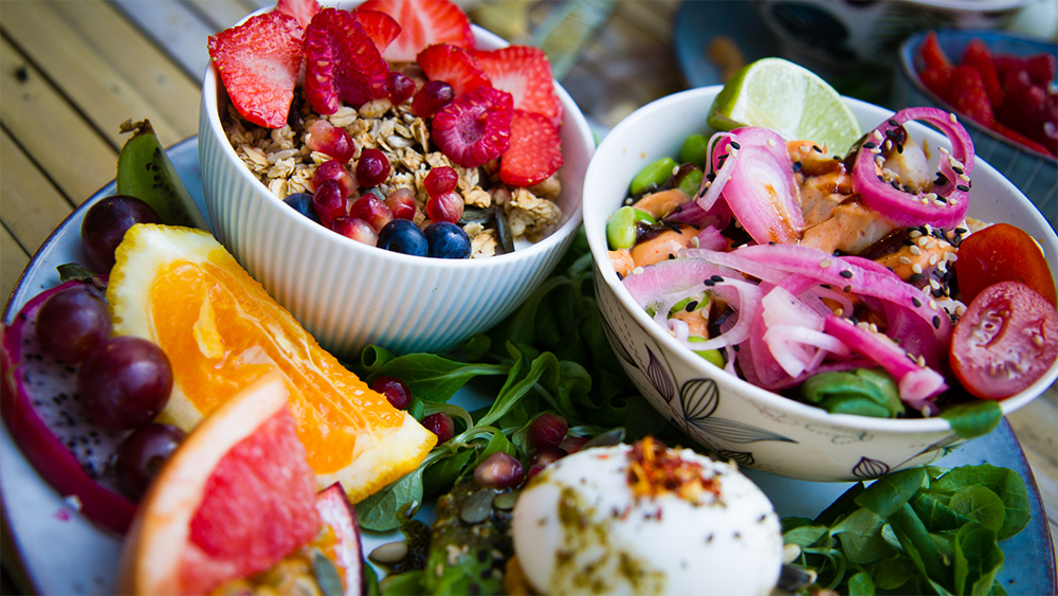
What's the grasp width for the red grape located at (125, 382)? Looks like 0.8 inches.
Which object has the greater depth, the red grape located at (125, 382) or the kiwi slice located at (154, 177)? The kiwi slice is more distant.
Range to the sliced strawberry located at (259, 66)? 8.2 inches or so.
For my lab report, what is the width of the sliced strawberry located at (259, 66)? 1.1 inches, roughly.
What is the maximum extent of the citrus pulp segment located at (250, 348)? That's around 3.2 inches.
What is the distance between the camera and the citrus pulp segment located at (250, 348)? It's roughly 7.6 inches from the lens.
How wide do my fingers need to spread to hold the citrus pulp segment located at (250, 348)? Probably around 1.3 inches.
